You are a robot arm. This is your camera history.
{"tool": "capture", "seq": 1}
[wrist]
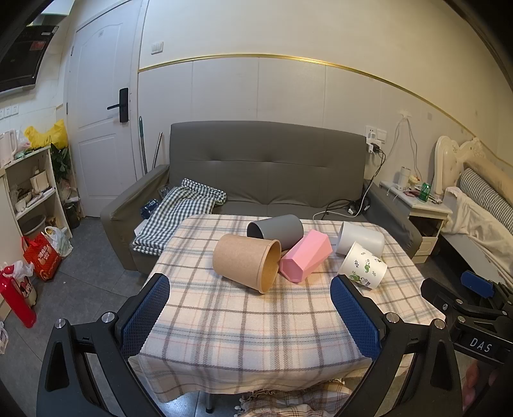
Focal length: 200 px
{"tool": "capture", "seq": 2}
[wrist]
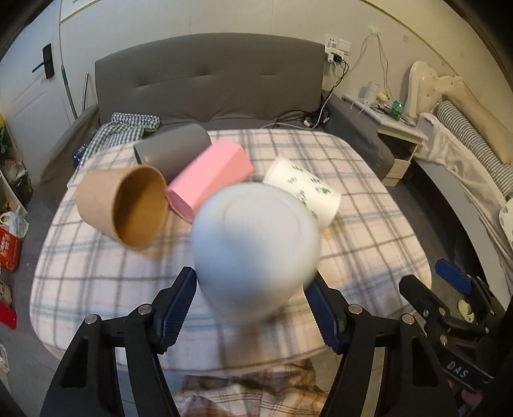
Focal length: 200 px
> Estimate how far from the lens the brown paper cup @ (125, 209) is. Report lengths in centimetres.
Approximately 22.6 cm.
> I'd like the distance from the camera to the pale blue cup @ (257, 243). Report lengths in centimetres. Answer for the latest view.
I'd say 9.3 cm.
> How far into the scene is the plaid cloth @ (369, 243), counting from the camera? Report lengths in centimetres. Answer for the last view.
Maybe 22.1 cm.
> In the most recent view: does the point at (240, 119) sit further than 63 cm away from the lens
yes
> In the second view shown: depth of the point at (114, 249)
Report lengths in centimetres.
It's 19.3 cm away.
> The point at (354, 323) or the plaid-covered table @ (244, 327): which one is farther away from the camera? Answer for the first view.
The plaid-covered table @ (244, 327), it's more distant.
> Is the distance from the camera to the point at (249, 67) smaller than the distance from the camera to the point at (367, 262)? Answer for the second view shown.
no
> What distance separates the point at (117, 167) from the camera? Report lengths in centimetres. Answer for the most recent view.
Approximately 29.1 cm.
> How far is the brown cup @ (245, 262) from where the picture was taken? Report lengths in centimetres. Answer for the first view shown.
Around 27.8 cm.
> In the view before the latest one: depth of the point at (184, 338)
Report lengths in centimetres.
It's roughly 22.3 cm from the lens.
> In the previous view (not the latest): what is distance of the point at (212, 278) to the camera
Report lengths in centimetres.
33.1 cm from the camera.
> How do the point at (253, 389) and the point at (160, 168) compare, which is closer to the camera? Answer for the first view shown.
The point at (253, 389) is in front.
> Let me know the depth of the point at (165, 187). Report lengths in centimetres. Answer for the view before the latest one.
About 108.2 cm from the camera.
